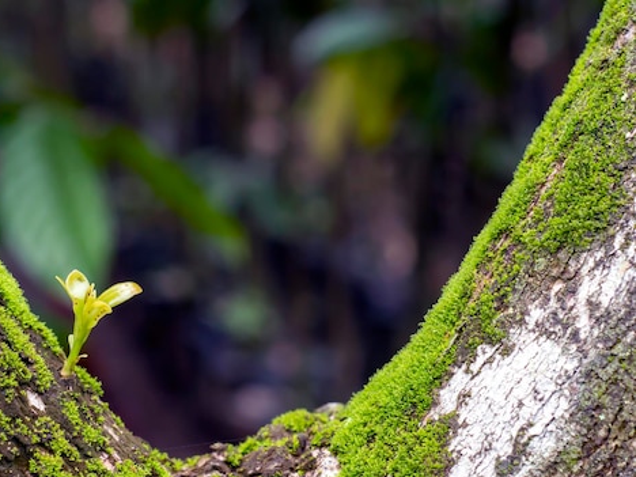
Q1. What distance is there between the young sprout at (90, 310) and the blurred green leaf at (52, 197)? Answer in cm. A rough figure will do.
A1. 39

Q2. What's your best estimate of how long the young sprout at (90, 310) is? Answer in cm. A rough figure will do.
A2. 4

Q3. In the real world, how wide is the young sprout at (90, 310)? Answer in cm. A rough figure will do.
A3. 2

